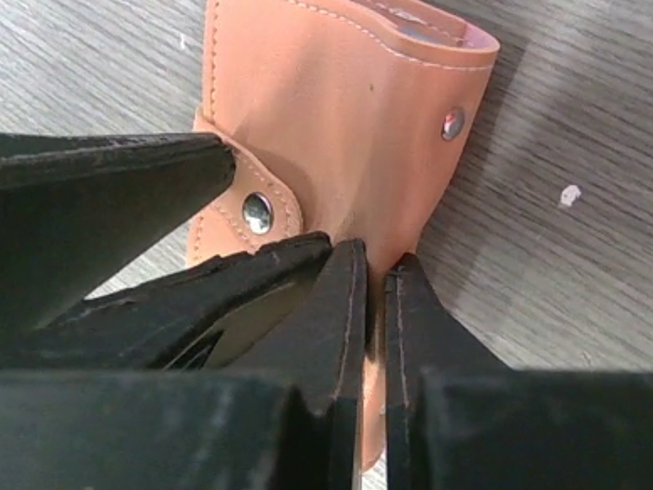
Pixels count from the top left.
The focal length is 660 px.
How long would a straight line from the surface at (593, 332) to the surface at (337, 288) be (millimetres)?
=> The segment joining the surface at (593, 332) and the surface at (337, 288) has a length of 62 millimetres.
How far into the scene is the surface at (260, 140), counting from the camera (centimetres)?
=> In camera coordinates, the surface at (260, 140) has a depth of 15.4 centimetres.
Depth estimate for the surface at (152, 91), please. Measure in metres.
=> The range from the camera to the surface at (152, 91) is 0.198 metres.
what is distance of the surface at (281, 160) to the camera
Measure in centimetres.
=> Relative to the camera, the surface at (281, 160) sits at a depth of 15.1 centimetres.
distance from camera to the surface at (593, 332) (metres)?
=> The range from the camera to the surface at (593, 332) is 0.140 metres.
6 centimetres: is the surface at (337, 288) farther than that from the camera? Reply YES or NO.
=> YES
